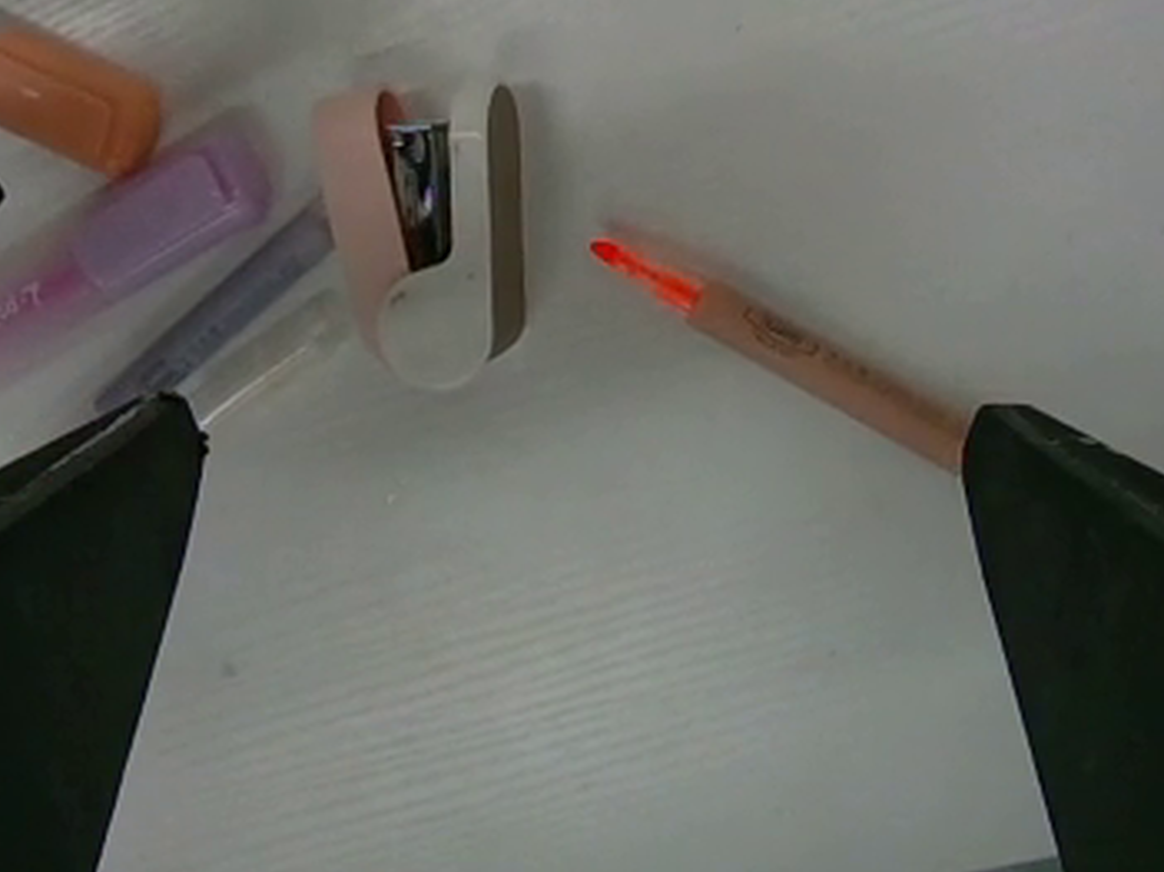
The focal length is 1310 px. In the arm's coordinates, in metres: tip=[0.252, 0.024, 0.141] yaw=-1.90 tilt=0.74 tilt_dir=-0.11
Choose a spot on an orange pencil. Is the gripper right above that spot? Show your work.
Orange pencil: at (721, 310)
Spot straight below the gripper: (711, 255)
Offset right in the image ≈ 0.003 m
Offset up in the image ≈ -0.011 m
Image right, in the arm's axes = (cos(yaw), sin(yaw)) = (cos(-1.90), sin(-1.90)) = (-0.323, -0.946)
Image up, in the arm's axes = (-sin(yaw), cos(yaw)) = (0.946, -0.323)
Move = offset right · image right + offset up · image up = 0.003 · (-0.323, -0.946) + (-0.011) · (0.946, -0.323) = (-0.011, 0.001) m
New position = tip + move = (0.252, 0.024) + (-0.011, 0.001) = (0.241, 0.025) m
Distance to move = √((-0.011)² + 0.001²) = 0.011 m
Lined up (within 0.02 m)? 0.011 < 0.02, so yes
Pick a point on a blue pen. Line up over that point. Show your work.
Blue pen: at (240, 300)
Spot straight below the gripper: (711, 255)
Offset right in the image ≈ -0.108 m
Offset up in the image ≈ -0.012 m
Image right, in the arm's axes = (cos(yaw), sin(yaw)) = (cos(-1.90), sin(-1.90)) = (-0.323, -0.946)
Image up, in the arm's axes = (-sin(yaw), cos(yaw)) = (0.946, -0.323)
Move = offset right · image right + offset up · image up = -0.108 · (-0.323, -0.946) + (-0.012) · (0.946, -0.323) = (0.024, 0.106) m
New position = tip + move = (0.252, 0.024) + (0.024, 0.106) = (0.276, 0.130) m
Distance to move = √(0.024² + 0.106²) = 0.109 m
Lined up to begin with (within 0.02 m)? 0.109 ≥ 0.02, so no
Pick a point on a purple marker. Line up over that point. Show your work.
Purple marker: at (144, 227)
Spot straight below the gripper: (711, 255)
Offset right in the image ≈ -0.127 m
Offset up in the image ≈ 0.006 m
Image right, in the arm's axes = (cos(yaw), sin(yaw)) = (cos(-1.90), sin(-1.90)) = (-0.323, -0.946)
Image up, in the arm's axes = (-sin(yaw), cos(yaw)) = (0.946, -0.323)
Move = offset right · image right + offset up · image up = -0.127 · (-0.323, -0.946) + 0.006 · (0.946, -0.323) = (0.047, 0.118) m
New position = tip + move = (0.252, 0.024) + (0.047, 0.118) = (0.299, 0.142) m
Distance to move = √(0.047² + 0.118²) = 0.127 m
Lined up to begin with (within 0.02 m)? 0.127 ≥ 0.02, so no
